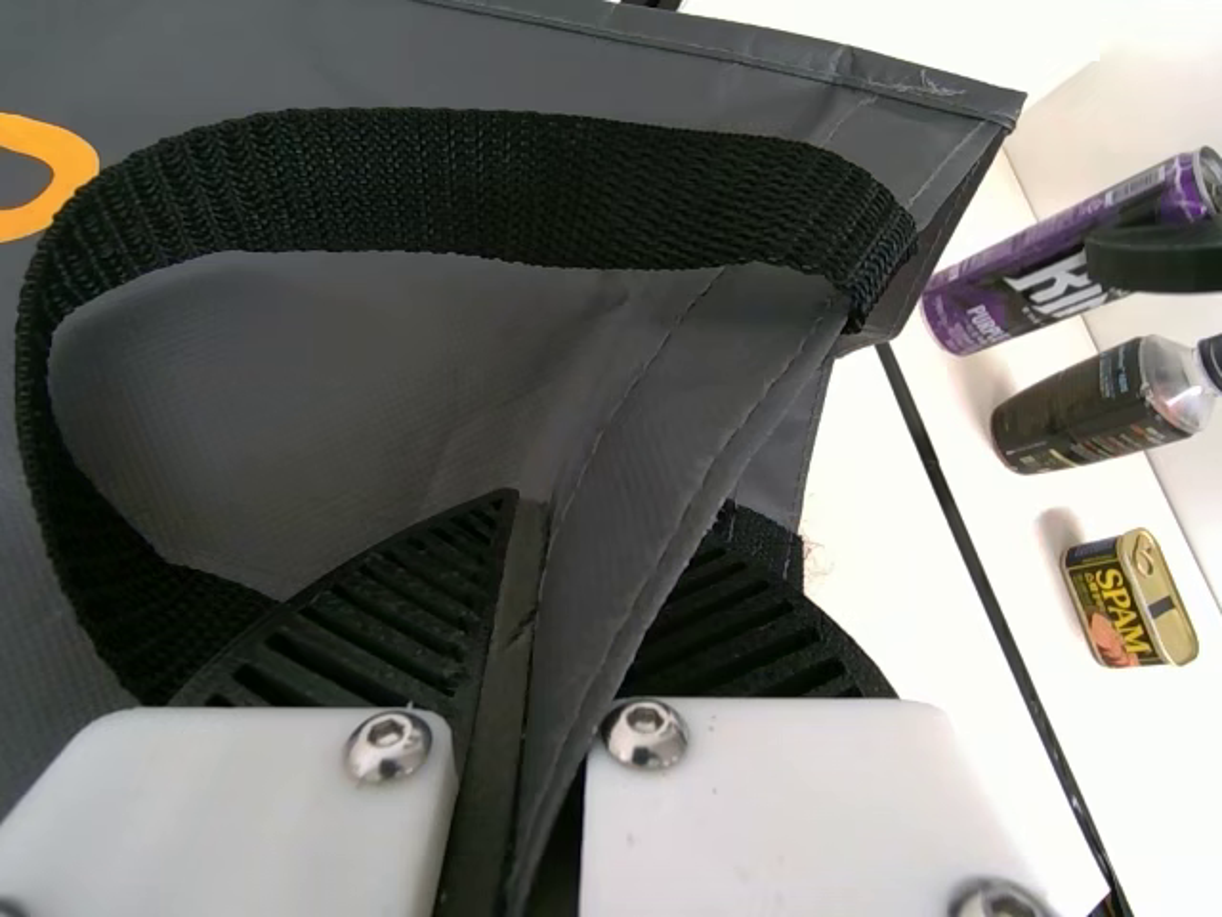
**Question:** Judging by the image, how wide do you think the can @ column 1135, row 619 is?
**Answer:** Somewhere near 0.070 meters.

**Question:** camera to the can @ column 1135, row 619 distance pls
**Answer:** Around 0.535 meters.

